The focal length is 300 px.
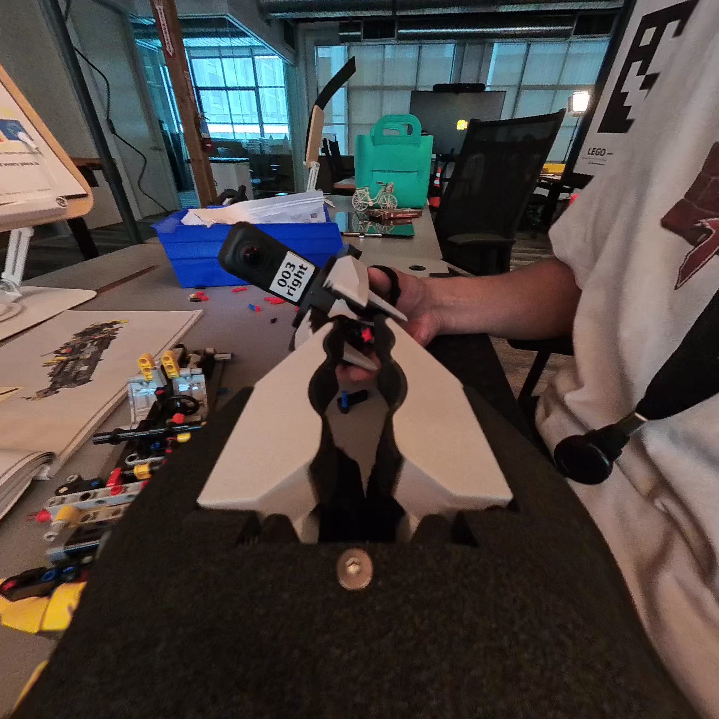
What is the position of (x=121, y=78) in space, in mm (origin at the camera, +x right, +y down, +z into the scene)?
(-3215, -3795, 4068)

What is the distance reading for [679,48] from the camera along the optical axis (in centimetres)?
22.9

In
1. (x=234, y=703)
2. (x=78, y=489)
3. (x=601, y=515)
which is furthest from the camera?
(x=601, y=515)

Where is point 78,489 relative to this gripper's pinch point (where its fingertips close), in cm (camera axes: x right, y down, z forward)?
(-16.8, 9.2, 2.8)

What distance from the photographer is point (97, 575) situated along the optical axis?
0.171ft

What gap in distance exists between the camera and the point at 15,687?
132mm

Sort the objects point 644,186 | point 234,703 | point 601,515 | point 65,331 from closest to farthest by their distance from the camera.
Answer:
point 234,703 → point 601,515 → point 644,186 → point 65,331

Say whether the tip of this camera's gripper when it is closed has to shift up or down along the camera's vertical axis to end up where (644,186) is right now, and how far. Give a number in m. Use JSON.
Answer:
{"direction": "up", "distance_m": 0.121}

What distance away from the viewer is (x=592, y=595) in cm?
5.0

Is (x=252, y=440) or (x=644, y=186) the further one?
(x=644, y=186)

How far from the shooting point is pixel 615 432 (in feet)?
0.655

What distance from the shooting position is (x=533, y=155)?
1006 millimetres

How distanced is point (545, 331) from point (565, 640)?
36.7 centimetres

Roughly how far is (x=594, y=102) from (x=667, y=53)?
0.412ft

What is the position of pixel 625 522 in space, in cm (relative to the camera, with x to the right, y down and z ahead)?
(17.6, 10.8, 19.9)

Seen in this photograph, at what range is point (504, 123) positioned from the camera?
111.4cm

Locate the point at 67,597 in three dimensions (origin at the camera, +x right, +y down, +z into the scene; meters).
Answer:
(-0.129, 0.105, 0.133)

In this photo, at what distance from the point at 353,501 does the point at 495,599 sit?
0.171 meters

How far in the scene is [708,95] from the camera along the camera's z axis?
0.200m

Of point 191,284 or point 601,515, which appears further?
point 191,284

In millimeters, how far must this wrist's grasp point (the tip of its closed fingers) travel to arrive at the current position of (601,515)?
215

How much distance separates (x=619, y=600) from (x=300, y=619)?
52 millimetres

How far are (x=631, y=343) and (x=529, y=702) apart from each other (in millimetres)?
262

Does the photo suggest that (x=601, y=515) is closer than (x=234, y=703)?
No

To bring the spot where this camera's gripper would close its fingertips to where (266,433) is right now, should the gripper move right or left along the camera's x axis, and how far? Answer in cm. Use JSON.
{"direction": "left", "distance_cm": 2.4}

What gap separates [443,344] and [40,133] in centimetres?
60.7

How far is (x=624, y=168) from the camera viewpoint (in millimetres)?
266
